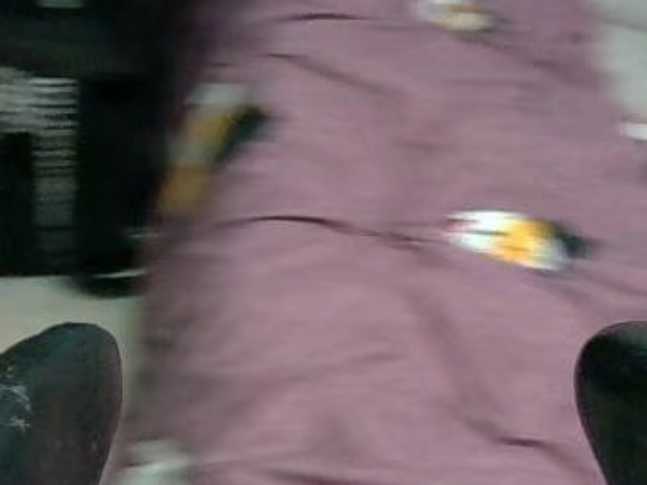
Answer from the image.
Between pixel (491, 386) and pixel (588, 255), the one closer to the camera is pixel (491, 386).
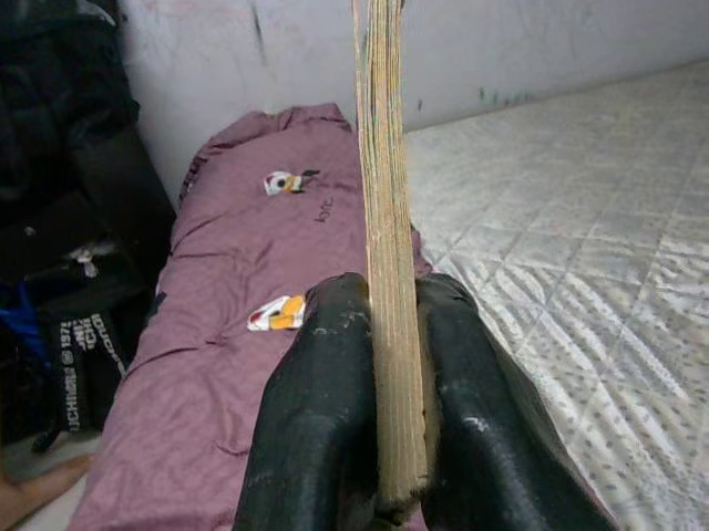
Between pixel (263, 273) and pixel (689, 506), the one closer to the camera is pixel (689, 506).
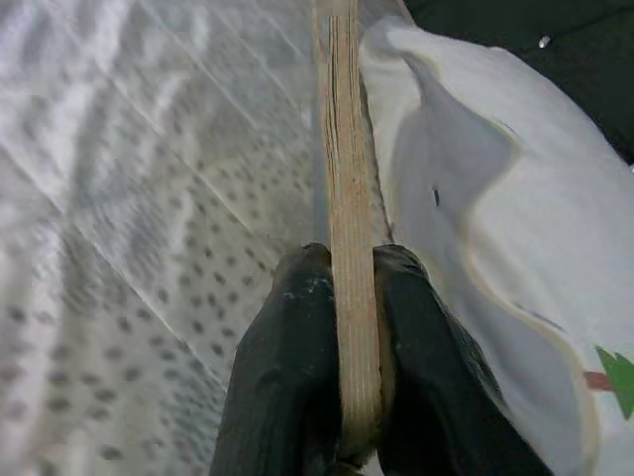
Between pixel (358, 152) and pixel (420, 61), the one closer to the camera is pixel (358, 152).
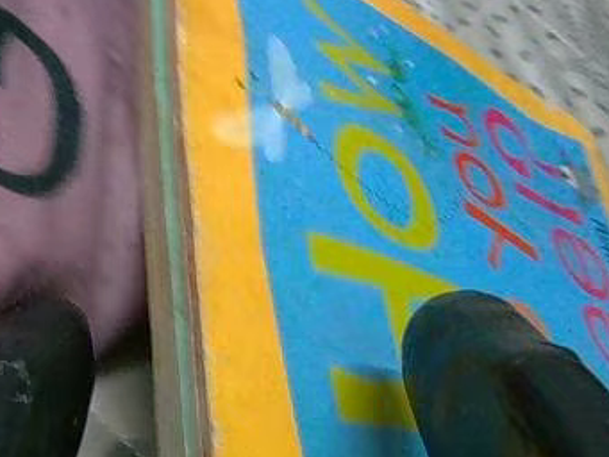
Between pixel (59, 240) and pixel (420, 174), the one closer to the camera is pixel (59, 240).
